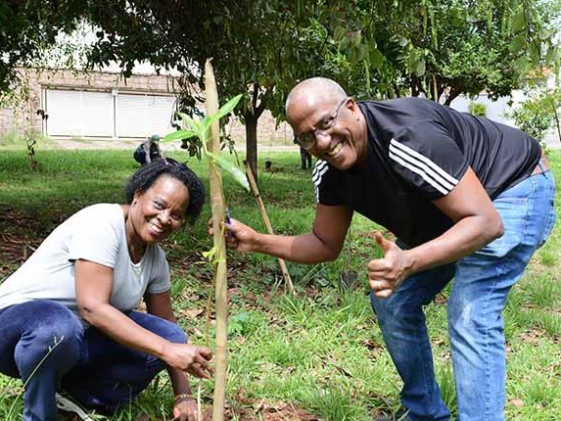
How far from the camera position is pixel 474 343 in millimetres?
2326

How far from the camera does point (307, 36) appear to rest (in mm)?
5669

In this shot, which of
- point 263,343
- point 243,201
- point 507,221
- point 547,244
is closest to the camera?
point 507,221

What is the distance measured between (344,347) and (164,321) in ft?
4.55

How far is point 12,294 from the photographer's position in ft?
8.68

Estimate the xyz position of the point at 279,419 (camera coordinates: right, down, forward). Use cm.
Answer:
(0, 91, 296)

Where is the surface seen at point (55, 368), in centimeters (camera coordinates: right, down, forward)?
(-82, 58, 251)

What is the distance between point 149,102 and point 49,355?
78.2 ft

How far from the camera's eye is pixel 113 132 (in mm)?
24843

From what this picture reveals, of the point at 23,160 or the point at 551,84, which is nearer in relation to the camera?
the point at 551,84

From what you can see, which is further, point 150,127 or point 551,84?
point 150,127

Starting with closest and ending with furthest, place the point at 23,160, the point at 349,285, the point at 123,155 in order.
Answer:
1. the point at 349,285
2. the point at 23,160
3. the point at 123,155

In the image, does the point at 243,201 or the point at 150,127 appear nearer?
the point at 243,201

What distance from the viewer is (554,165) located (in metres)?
17.2

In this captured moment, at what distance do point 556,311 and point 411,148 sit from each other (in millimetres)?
3287

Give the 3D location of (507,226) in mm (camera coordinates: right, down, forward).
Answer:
(794, 57, 2382)

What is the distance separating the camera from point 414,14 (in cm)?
461

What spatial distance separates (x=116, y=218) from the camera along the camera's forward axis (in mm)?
2602

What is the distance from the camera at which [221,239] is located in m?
2.45

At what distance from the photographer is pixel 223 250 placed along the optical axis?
2.46 m

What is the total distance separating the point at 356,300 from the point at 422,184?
252cm

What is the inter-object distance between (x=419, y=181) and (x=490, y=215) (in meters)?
0.24

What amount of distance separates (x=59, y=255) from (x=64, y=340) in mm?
369
